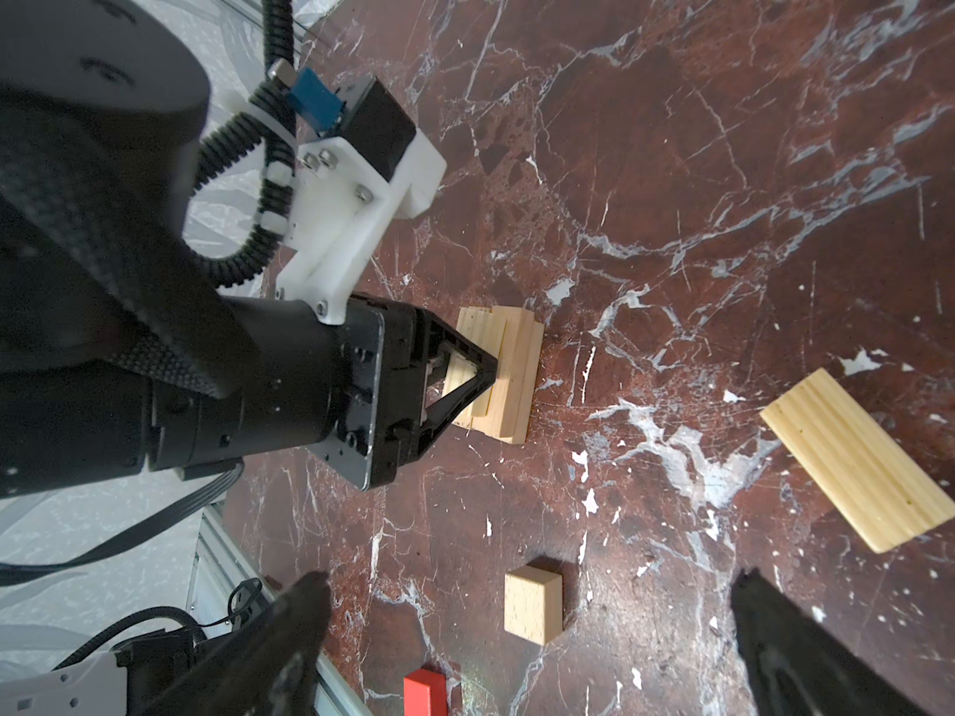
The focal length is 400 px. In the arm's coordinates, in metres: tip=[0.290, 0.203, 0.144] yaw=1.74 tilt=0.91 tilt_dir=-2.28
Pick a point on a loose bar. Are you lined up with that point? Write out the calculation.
Loose bar: at (858, 461)
Going straight down, the gripper lands at: (698, 512)
Gap right in the picture ~ 0.064 m
Gap up in the picture ~ 0.025 m
Picture right, in the arm's axes = (cos(yaw), sin(yaw)) = (cos(1.74), sin(1.74)) = (-0.168, 0.986)
Picture up, in the arm's axes = (-sin(yaw), cos(yaw)) = (-0.986, -0.168)
Move = gap right * picture right + gap up * picture up = 0.064 * (-0.168, 0.986) + 0.025 * (-0.986, -0.168) = (-0.035, 0.059) m
New position = tip + move = (0.290, 0.203) + (-0.035, 0.059) = (0.255, 0.262) m
Distance to move = sqrt((-0.035)**2 + 0.059**2) = 0.069 m
Lined up (within 0.02 m)? 0.069 >= 0.02, so no
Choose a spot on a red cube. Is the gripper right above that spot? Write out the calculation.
Red cube: at (425, 691)
Going straight down, the gripper lands at: (698, 512)
Gap right in the picture ~ -0.189 m
Gap up in the picture ~ -0.126 m
Picture right, in the arm's axes = (cos(yaw), sin(yaw)) = (cos(1.74), sin(1.74)) = (-0.168, 0.986)
Picture up, in the arm's axes = (-sin(yaw), cos(yaw)) = (-0.986, -0.168)
Move = gap right * picture right + gap up * picture up = -0.189 * (-0.168, 0.986) + (-0.126) * (-0.986, -0.168) = (0.156, -0.165) m
New position = tip + move = (0.290, 0.203) + (0.156, -0.165) = (0.446, 0.038) m
Distance to move = sqrt(0.156**2 + (-0.165)**2) = 0.227 m
Lined up (within 0.02 m)? 0.227 >= 0.02, so no
